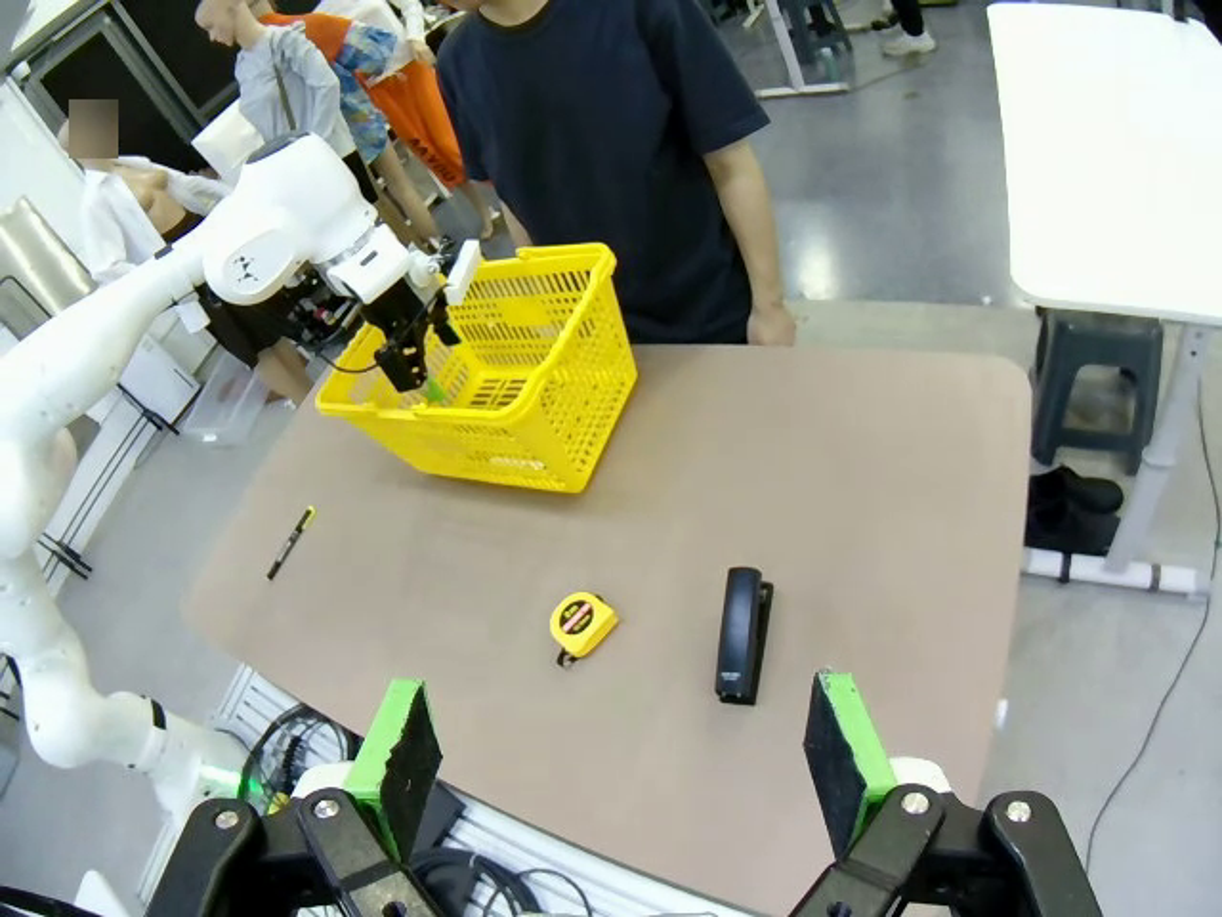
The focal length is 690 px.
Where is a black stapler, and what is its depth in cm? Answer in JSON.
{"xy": [743, 633], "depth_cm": 57.5}
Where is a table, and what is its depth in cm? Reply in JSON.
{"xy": [860, 480], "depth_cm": 66.4}
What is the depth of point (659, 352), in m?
0.887
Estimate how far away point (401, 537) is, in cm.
88.5
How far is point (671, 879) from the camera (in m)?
0.514
